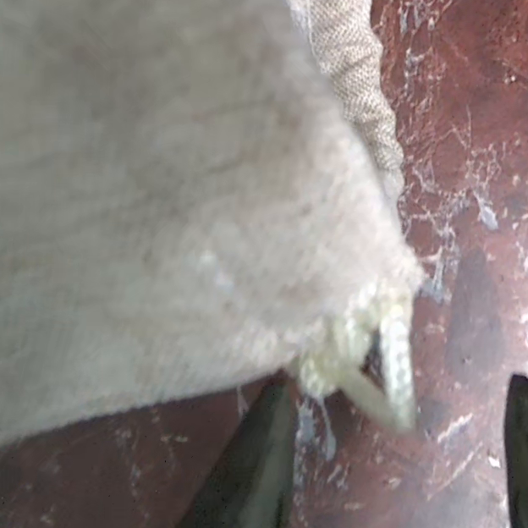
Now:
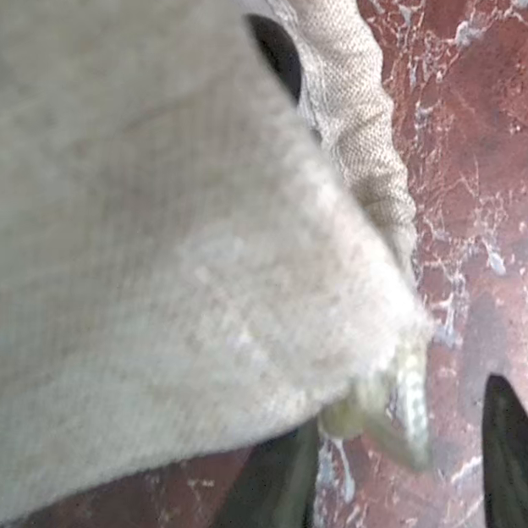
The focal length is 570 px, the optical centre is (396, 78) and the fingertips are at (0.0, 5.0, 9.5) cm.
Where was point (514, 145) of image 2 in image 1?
[508, 96]
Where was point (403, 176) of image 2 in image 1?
[391, 122]
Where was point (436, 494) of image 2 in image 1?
[421, 454]
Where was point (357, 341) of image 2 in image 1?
[332, 267]
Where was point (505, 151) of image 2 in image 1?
[499, 101]
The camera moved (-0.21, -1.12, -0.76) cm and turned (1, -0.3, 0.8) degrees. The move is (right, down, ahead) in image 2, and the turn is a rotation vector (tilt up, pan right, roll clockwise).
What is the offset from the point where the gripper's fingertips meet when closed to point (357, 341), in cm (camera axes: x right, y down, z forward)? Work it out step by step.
Same point in image 1: (332, 267)
Lens distortion: small
With the camera's turn undone = (332, 267) rotated by (-1, 0.3, -0.8) degrees = (337, 279)
Shift in y = 279 - 341 = -62 px
Pixels from centre = 279 - 78 = 201 px
Depth = (focal length * move down - pixels from centre * move ahead) / shift = (570 * (-1.12) - 201 * (-0.76)) / (-62) = (-638.4 - (-152.76)) / (-62) = -485.64 / (-62) = 7.8 cm
Right of the camera ≈ -0.5 cm
Down from the camera ≈ 3.4 cm
Offset = (right, down, depth) - fingertips = (-0.5, 3.4, 7.8) - (0.0, 5.0, 9.5) = (-0.5, -1.6, -1.7) cm
Between the fingers? no
